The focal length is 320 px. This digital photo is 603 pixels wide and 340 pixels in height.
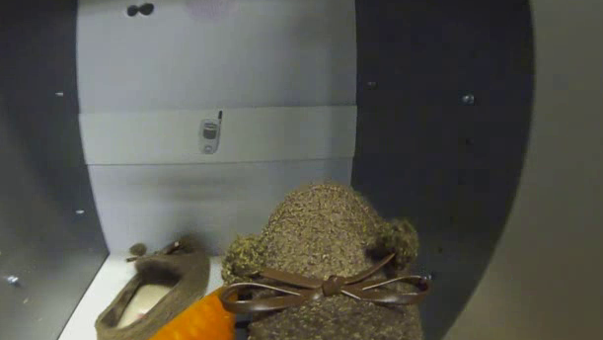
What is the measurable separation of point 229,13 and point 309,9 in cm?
9.6

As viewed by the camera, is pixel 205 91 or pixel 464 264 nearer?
pixel 464 264

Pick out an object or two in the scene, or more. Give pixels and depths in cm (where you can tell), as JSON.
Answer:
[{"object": "shoe cabinet", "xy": [16, 100], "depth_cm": 19.7}, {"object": "slipper", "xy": [328, 278]}]

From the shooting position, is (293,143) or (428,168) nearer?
(428,168)

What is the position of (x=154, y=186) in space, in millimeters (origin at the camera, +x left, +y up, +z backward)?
(183, -26, -377)

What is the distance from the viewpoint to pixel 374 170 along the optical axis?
34.9 centimetres

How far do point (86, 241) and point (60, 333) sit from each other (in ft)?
0.476

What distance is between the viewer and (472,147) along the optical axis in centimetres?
18.5

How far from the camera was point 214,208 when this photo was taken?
0.403 m

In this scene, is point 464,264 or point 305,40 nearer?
point 464,264

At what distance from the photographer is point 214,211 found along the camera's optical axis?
40.5cm

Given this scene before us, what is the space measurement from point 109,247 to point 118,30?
34.2 centimetres

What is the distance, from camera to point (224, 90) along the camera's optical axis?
1.166ft

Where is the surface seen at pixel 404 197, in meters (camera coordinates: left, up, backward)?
(-0.093, -0.029, -0.283)

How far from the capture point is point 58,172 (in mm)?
278

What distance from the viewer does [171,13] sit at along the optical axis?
31.0 cm

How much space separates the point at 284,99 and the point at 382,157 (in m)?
0.138

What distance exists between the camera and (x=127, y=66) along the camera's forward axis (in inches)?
12.60
